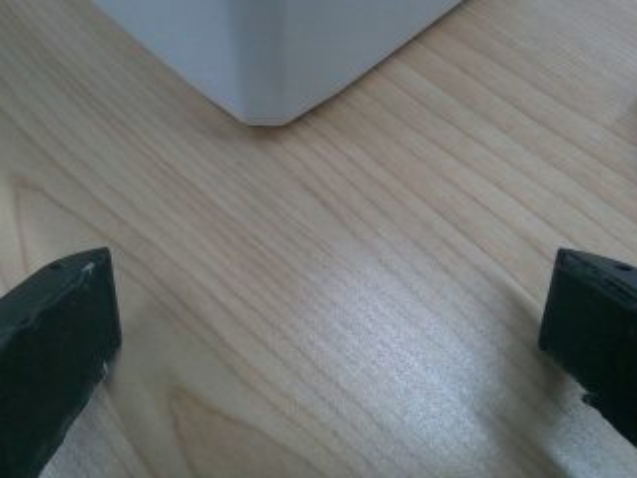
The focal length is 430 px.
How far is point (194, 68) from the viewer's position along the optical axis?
10.1cm

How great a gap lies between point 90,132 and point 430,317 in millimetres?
105

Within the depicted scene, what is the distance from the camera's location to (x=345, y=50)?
110 mm

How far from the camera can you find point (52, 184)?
112mm

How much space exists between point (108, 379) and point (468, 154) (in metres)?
0.11

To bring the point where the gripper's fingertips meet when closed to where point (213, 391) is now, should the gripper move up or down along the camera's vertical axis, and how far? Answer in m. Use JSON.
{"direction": "down", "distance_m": 0.026}

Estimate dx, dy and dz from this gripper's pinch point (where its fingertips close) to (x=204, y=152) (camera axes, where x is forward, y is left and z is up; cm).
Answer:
(0.6, 3.3, 3.1)

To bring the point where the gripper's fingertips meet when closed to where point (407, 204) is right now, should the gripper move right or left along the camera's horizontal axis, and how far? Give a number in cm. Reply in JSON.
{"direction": "right", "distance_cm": 2.2}

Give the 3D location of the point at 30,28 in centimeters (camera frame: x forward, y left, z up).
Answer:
(13.8, 9.7, 7.1)

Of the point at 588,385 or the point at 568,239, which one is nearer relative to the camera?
the point at 588,385

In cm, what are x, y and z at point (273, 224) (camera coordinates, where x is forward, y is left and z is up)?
(11.0, 1.2, 0.4)

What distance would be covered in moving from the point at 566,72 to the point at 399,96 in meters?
0.05

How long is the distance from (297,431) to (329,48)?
8.8 centimetres

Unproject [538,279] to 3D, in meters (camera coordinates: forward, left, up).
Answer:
(0.107, -0.052, -0.010)

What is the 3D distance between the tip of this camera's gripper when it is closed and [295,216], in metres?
0.01

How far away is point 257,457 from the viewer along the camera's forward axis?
0.09 m

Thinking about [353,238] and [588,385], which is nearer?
[588,385]

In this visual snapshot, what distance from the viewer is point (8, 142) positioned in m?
0.12

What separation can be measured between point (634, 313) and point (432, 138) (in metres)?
0.07

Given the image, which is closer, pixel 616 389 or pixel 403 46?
pixel 616 389

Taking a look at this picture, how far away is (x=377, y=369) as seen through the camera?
3.76 inches

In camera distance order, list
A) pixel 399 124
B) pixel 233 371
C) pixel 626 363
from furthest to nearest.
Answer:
pixel 399 124 → pixel 233 371 → pixel 626 363

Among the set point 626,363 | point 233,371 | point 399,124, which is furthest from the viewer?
point 399,124

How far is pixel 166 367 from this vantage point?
0.09 m

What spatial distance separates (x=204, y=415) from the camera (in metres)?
0.09

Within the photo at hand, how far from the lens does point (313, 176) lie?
4.60 inches

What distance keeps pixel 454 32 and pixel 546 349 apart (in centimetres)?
10.3
